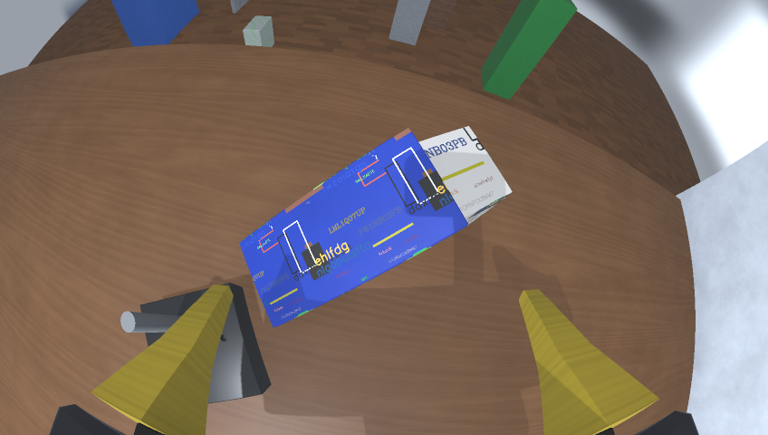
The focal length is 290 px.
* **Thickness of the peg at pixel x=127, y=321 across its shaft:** 0.4 in
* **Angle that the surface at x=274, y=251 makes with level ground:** 30 degrees
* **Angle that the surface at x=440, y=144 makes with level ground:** 0 degrees
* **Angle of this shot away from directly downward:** 22 degrees
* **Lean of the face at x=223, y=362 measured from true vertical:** 90 degrees
